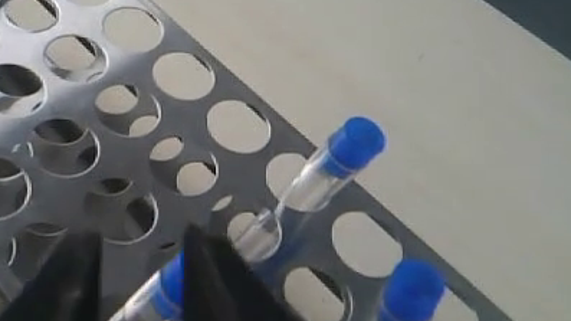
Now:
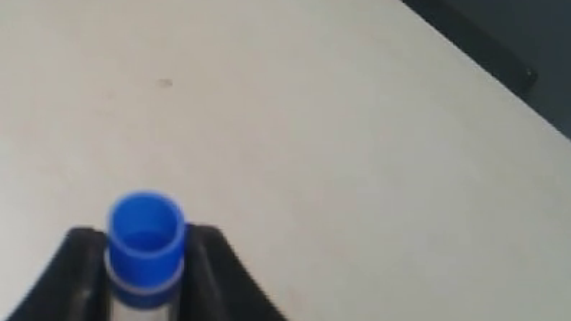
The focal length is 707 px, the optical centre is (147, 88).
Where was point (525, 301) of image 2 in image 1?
out of view
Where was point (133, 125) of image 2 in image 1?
out of view
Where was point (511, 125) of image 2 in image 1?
out of view
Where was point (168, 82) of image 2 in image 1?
out of view
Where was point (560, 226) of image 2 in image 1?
out of view
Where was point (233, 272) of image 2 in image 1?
on the gripper
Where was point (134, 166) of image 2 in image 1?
out of view
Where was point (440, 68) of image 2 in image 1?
out of view
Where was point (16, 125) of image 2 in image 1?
out of view
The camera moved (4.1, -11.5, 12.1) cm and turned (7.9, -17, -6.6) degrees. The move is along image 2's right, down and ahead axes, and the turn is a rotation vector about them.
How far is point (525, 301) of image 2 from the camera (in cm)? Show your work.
In image 1: out of view, so can't triangulate
Estimated depth ≈ 31.5 cm
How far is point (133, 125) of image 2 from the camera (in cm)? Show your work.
In image 1: out of view, so can't triangulate
Estimated depth ≈ 37.1 cm
